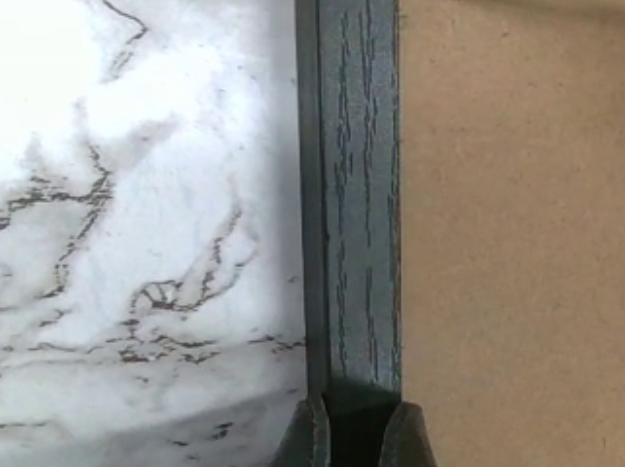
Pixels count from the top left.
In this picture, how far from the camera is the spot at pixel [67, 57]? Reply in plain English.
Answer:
I'd say 13.9 cm.
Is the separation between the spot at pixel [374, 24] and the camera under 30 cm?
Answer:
yep
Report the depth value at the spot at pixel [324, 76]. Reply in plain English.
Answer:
It's about 13.7 cm away.
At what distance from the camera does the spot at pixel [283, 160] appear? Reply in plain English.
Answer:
Somewhere near 14.9 cm.
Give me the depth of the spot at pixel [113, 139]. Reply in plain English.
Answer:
Roughly 14.1 cm.
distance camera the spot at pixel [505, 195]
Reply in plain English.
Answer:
It's roughly 15.5 cm from the lens.
